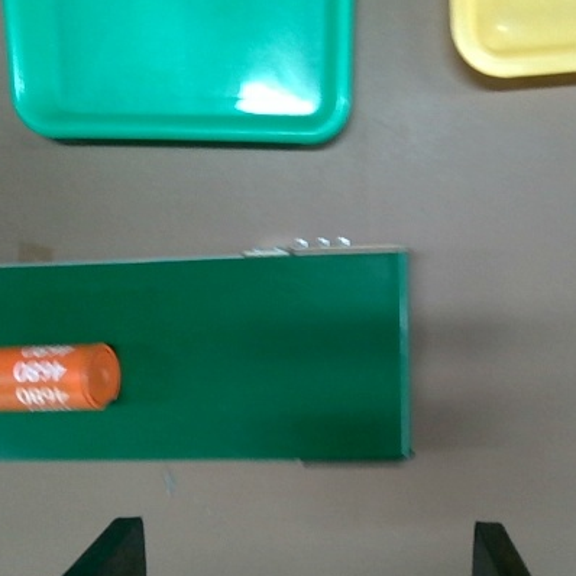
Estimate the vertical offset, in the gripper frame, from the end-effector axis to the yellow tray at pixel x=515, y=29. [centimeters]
up 25.0 cm
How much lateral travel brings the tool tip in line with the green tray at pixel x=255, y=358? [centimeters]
left 5.5 cm
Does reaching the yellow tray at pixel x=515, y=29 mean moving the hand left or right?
right
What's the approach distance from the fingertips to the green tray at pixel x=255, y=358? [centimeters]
23.6 cm
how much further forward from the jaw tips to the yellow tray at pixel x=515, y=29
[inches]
10.6 in
